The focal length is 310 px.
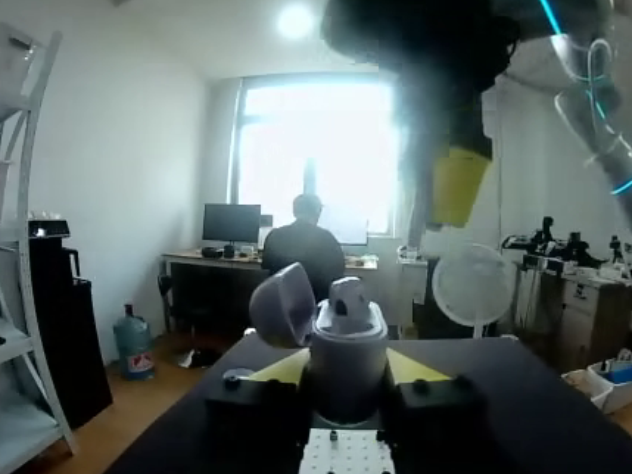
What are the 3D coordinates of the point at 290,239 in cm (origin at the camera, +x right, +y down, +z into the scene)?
(-14.7, 1.3, 181.8)

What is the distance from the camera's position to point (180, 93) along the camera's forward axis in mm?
2449

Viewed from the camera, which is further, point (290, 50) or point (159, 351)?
point (290, 50)

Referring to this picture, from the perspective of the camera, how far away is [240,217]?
275.4 cm

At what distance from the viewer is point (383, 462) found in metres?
0.28

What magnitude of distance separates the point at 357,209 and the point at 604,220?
2.45 m

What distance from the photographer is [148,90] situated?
2005mm

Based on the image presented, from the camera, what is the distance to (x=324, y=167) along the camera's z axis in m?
2.95

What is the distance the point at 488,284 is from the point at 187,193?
2.65 meters

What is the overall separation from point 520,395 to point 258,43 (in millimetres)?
2808

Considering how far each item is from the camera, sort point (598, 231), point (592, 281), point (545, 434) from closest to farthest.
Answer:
point (545, 434) → point (592, 281) → point (598, 231)

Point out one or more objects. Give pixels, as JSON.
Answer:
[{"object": "earbud case", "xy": [346, 349]}]

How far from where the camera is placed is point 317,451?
0.31 metres

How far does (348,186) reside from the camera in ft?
9.58

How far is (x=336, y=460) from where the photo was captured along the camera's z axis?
0.967ft

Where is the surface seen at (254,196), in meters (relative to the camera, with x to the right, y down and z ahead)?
(-0.633, -0.409, 3.102)

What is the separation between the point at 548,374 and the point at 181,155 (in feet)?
9.72

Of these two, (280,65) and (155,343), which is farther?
(280,65)
